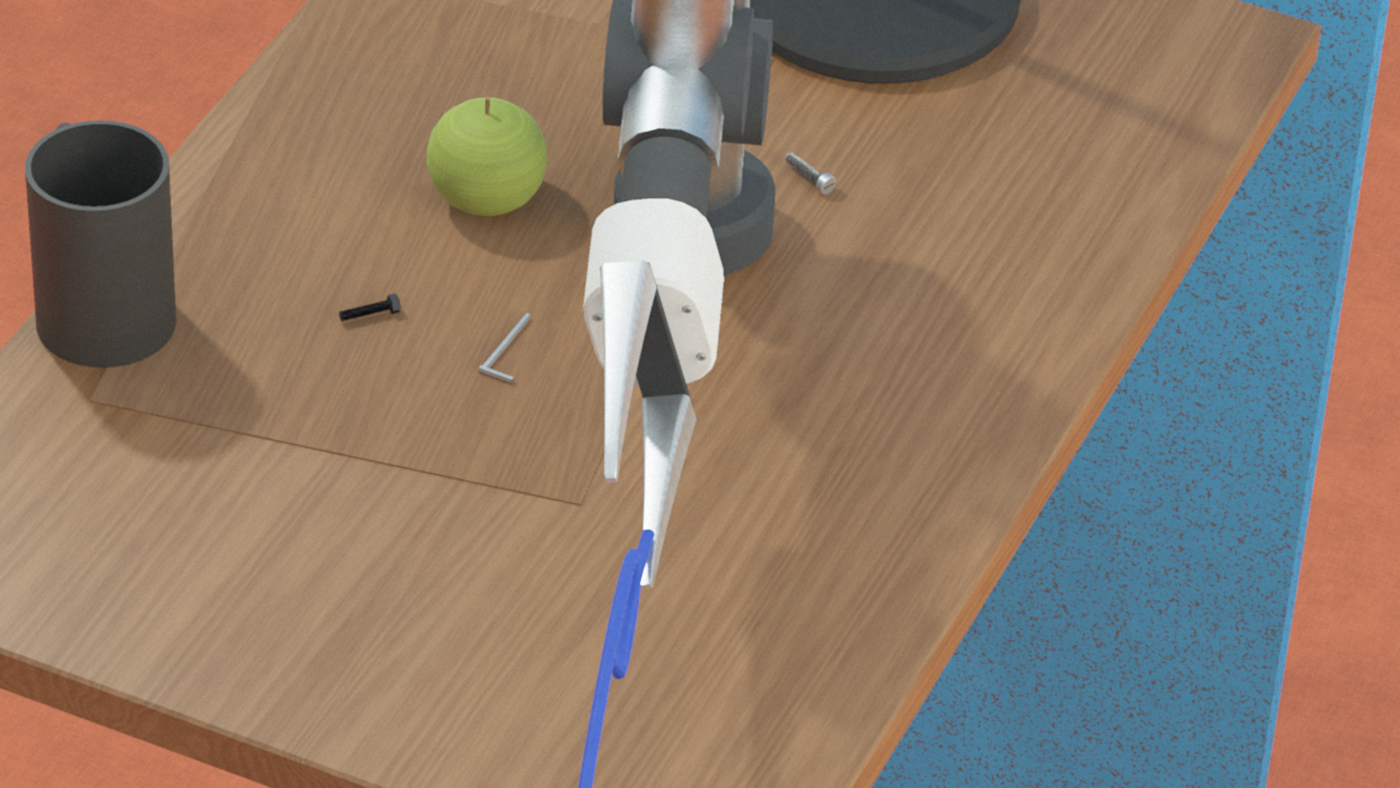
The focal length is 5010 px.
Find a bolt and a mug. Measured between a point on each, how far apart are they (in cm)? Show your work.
Bolt: pixel (820, 180), depth ≈ 272.4 cm
Mug: pixel (101, 243), depth ≈ 254.7 cm
Difference in the image plane ≈ 37.2 cm
Depth difference = 272.4 − 254.7 = 17.7 cm
Total distance = √(difference in the image plane² + depth difference²) = √(37.2² + 17.7²) = 41.2 cm
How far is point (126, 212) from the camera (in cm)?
253.8
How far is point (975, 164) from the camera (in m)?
2.755
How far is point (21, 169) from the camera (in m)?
4.108
